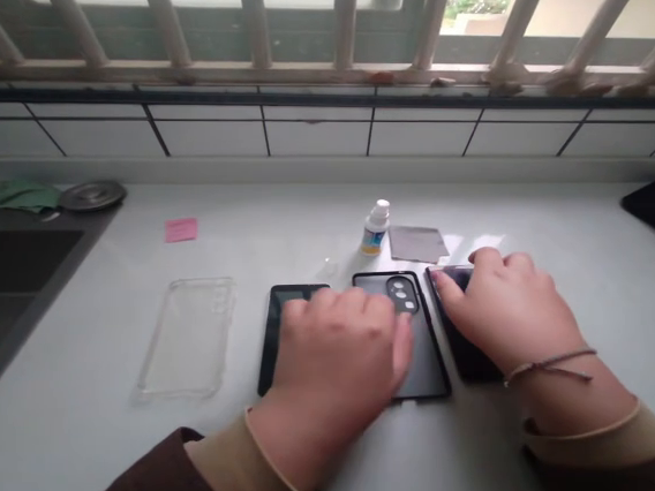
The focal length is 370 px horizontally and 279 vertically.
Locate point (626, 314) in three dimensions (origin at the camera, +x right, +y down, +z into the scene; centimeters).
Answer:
(33.7, 10.1, 42.5)

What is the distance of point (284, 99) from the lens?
0.46 metres

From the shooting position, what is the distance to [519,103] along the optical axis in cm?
46.4

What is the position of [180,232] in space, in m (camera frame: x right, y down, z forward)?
(-0.198, -0.026, 0.507)

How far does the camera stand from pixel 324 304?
1.044ft

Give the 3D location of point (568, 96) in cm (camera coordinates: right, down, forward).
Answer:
(31.6, -25.9, 44.5)

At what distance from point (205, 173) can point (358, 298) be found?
404mm

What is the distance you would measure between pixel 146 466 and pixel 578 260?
513 mm

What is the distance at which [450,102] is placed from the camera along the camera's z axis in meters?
0.46

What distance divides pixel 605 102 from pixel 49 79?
72.1 cm

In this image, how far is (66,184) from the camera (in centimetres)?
56.7

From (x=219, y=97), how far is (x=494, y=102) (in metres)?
0.36

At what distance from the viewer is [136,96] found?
444 mm

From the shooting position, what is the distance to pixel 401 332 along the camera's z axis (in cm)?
33.4

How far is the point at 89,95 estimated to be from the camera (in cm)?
44.8

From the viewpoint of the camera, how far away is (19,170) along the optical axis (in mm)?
571
